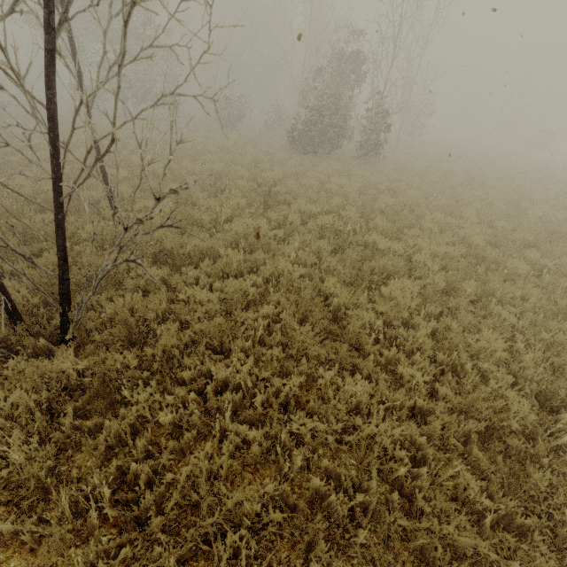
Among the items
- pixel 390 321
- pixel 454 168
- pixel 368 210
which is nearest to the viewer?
pixel 390 321

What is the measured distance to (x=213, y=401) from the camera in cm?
335

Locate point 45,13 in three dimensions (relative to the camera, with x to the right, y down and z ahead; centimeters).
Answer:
(-233, -264, 277)

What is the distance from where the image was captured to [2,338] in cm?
386

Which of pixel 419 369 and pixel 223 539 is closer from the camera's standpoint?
pixel 223 539

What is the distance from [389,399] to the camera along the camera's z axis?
3639 millimetres

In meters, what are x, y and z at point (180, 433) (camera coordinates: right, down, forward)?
(-1.20, 1.75, 3.31)

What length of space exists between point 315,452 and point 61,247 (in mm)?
4066

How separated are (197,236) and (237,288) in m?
1.39

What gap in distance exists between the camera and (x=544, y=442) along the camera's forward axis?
126 inches

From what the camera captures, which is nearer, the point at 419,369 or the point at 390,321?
the point at 419,369

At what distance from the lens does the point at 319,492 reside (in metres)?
2.83

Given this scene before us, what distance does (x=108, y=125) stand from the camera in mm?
20812

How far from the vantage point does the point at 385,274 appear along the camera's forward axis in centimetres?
552

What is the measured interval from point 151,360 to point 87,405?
0.83 metres

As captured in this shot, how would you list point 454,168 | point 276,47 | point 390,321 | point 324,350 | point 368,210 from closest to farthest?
1. point 324,350
2. point 390,321
3. point 368,210
4. point 454,168
5. point 276,47

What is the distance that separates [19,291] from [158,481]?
4.39 meters

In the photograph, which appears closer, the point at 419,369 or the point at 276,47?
the point at 419,369

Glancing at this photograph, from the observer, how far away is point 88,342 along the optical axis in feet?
14.2

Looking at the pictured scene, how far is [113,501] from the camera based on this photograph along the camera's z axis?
2695 millimetres

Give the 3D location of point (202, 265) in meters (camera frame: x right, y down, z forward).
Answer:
(-1.66, -0.37, 5.82)

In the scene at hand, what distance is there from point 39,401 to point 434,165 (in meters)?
21.1
